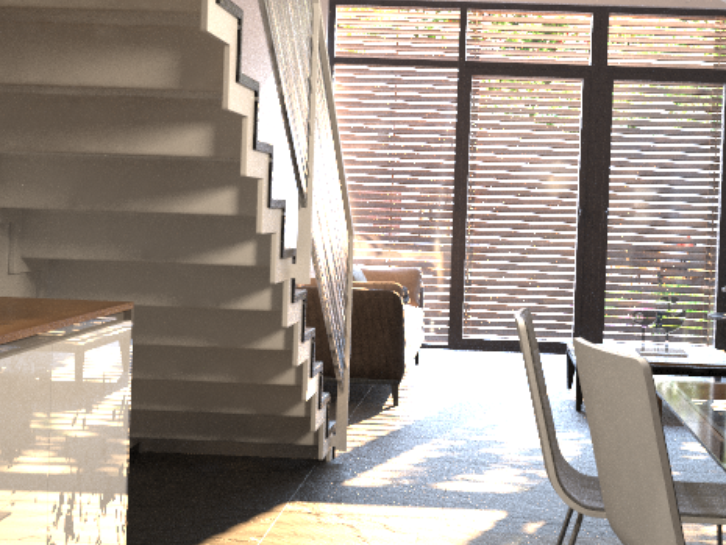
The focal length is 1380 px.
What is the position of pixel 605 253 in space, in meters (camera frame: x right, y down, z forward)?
(2.02, -0.16, 11.43)

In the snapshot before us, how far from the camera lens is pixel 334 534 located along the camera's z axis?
4.98 meters

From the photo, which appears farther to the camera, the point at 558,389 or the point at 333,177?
the point at 558,389

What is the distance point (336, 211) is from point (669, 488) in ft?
11.1

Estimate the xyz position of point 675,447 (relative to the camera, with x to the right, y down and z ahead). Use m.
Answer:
(1.60, 0.90, 7.02)

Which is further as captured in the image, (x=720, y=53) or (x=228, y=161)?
(x=720, y=53)

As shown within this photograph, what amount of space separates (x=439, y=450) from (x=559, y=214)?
5.14 m

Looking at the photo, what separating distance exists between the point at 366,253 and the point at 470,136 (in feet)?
4.35

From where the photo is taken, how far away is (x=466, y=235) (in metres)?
11.5

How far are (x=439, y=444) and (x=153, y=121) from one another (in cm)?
330

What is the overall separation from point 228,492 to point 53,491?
241 centimetres

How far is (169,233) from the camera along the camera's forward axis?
467 cm

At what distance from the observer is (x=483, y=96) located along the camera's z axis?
11.5 m

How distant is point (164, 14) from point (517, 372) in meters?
6.92

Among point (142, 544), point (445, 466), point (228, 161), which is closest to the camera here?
point (228, 161)

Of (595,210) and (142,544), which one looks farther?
(595,210)

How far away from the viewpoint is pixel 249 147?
13.1 ft

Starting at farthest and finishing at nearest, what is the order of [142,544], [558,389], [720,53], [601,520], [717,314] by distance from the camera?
1. [720,53]
2. [717,314]
3. [558,389]
4. [601,520]
5. [142,544]

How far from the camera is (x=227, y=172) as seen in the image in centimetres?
434

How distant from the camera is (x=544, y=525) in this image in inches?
205

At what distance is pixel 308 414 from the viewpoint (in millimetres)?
5840

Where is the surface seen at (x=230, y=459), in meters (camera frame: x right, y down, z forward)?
(-0.60, 0.85, 6.36)

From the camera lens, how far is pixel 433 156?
11616 millimetres
